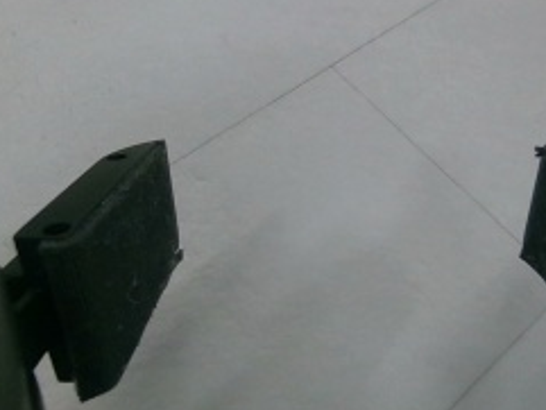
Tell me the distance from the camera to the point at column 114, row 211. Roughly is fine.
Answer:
83 millimetres.
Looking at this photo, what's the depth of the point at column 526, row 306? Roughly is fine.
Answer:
117 millimetres.
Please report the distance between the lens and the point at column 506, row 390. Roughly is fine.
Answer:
108 millimetres.
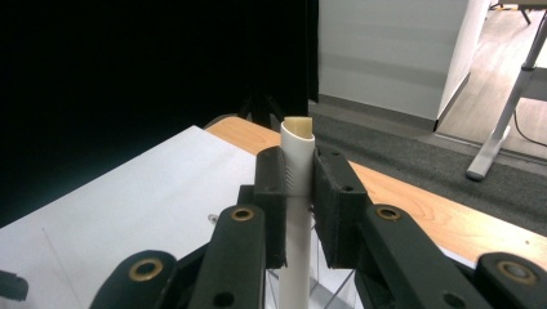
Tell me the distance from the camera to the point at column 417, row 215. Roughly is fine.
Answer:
369 millimetres.
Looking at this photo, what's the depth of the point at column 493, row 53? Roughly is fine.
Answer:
2335 millimetres.
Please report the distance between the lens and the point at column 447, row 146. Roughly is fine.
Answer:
1431 millimetres.
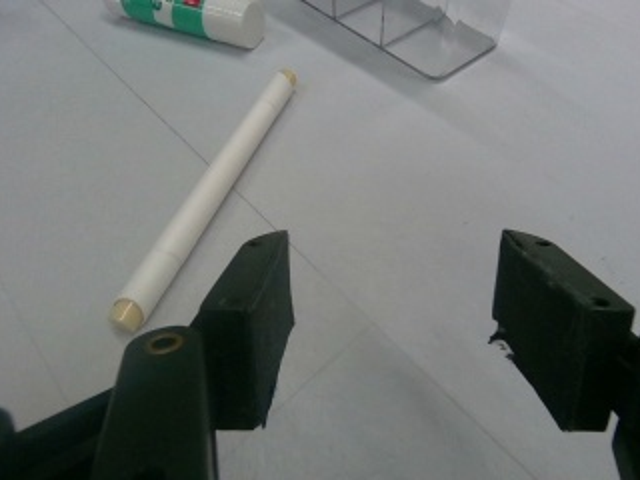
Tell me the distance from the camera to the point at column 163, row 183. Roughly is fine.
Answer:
200 millimetres.
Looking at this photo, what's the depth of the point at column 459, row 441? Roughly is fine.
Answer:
133 millimetres.
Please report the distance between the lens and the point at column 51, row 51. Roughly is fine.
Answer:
262 millimetres.
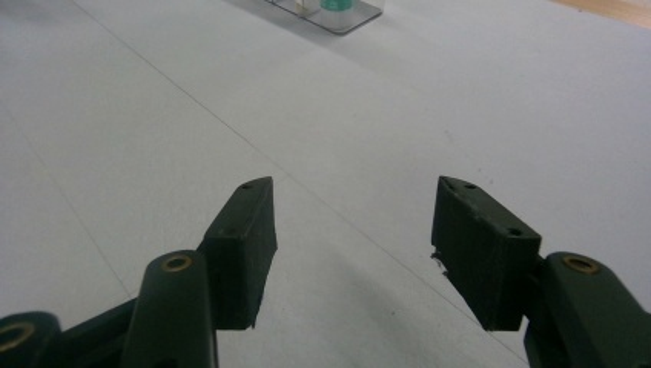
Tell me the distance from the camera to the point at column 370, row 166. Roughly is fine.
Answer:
184 millimetres.
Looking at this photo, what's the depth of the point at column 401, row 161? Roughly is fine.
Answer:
186 millimetres.
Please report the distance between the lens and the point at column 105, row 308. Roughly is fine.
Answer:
139 millimetres.
